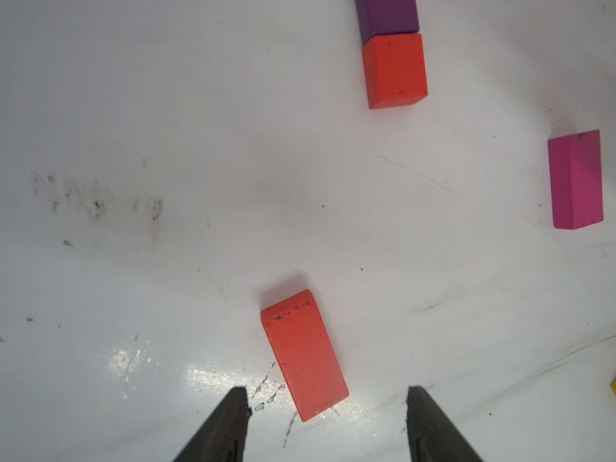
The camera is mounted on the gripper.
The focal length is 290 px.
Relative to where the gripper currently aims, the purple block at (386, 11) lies 0.030 m right and 0.119 m up.
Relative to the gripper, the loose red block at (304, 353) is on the left.
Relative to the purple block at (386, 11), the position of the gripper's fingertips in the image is lower.
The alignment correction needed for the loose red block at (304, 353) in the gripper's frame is 0.013 m left and 0.032 m down.
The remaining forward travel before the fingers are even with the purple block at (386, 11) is 0.121 m.
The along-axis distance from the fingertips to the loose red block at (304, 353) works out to 0.050 m.
